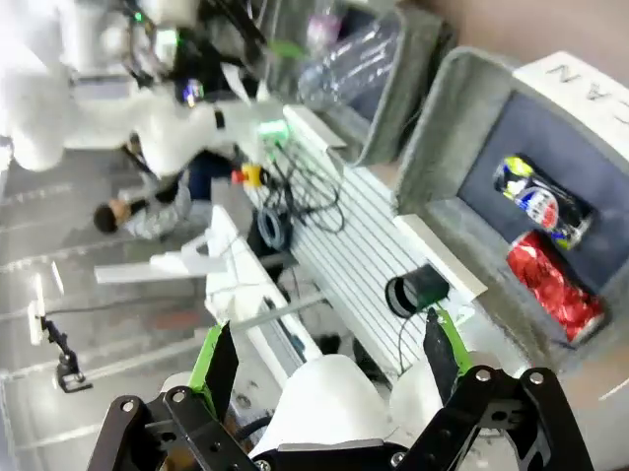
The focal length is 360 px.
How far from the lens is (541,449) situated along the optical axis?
66 millimetres

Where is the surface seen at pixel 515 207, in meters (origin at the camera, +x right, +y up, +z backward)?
(0.237, 0.034, -0.377)

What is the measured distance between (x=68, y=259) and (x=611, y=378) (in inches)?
136.21

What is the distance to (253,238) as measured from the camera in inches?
48.81

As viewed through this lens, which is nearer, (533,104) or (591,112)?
(591,112)

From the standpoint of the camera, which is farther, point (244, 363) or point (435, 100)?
point (244, 363)

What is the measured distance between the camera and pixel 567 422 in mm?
66

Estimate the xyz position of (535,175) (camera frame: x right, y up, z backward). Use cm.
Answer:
(24.3, 6.7, -33.9)

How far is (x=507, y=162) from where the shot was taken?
36.6 centimetres

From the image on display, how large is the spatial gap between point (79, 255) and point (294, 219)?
8.736 ft

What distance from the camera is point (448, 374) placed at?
110 millimetres

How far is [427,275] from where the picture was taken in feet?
2.113

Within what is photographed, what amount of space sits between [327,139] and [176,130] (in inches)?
20.63

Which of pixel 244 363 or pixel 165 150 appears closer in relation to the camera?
pixel 165 150

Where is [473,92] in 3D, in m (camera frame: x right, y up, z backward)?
(0.177, 0.161, -0.351)

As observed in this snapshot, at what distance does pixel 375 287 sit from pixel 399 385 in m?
0.348

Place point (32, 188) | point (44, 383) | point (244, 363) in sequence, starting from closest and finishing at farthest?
point (244, 363) < point (44, 383) < point (32, 188)

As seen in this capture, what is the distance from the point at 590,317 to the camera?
0.273m

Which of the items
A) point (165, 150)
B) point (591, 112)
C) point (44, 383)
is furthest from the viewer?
point (44, 383)

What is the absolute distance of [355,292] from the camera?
2.816ft

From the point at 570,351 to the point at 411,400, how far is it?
8.66 inches

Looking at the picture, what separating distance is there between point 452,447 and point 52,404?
2687 millimetres

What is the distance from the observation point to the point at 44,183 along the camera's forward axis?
10.164 ft
